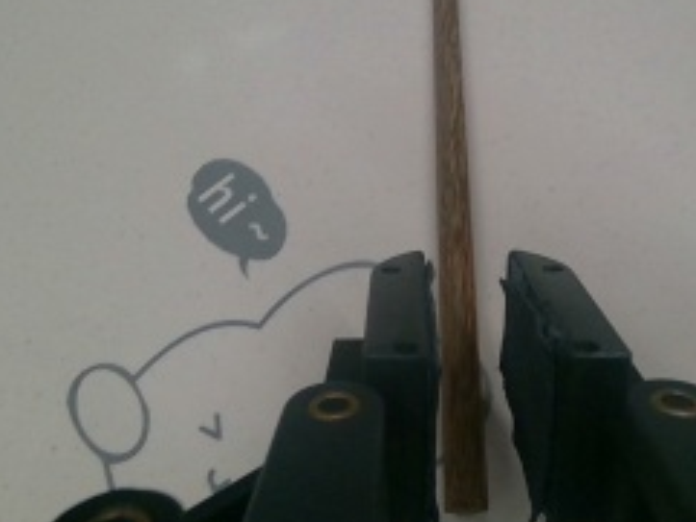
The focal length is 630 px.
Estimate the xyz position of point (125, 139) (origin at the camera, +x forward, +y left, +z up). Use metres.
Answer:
(0.166, 0.056, 0.031)

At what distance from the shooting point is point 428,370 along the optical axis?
0.073 metres

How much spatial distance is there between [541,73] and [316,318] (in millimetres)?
84

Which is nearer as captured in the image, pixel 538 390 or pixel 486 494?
pixel 538 390

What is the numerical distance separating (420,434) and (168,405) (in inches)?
2.81

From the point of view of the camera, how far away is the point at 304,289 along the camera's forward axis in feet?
0.447

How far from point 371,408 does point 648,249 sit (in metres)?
0.087

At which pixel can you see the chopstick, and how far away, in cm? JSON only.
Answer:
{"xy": [451, 136], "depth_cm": 14.7}

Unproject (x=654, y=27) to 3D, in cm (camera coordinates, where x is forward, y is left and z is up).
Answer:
(15.6, -8.0, 6.1)

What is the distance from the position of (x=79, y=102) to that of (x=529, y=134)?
0.389 ft

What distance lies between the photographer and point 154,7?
190mm

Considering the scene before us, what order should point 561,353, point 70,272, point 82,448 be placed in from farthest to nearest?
point 70,272
point 82,448
point 561,353

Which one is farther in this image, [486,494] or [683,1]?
[683,1]

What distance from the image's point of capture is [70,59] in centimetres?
18.4

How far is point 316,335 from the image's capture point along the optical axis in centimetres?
13.1

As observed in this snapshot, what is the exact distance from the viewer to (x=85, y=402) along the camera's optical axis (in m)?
0.133

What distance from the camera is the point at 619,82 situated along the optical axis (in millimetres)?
149

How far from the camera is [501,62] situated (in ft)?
0.520
